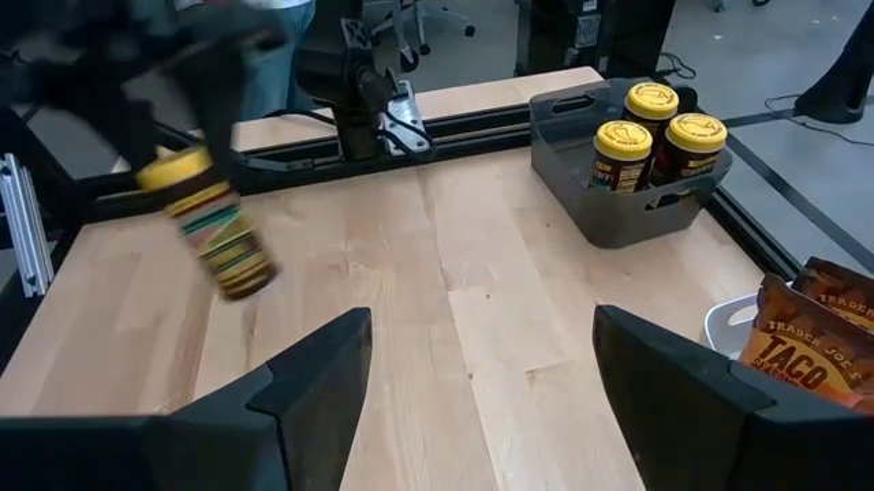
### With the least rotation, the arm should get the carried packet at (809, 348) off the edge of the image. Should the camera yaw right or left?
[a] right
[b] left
b

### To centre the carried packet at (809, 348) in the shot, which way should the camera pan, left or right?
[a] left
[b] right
b

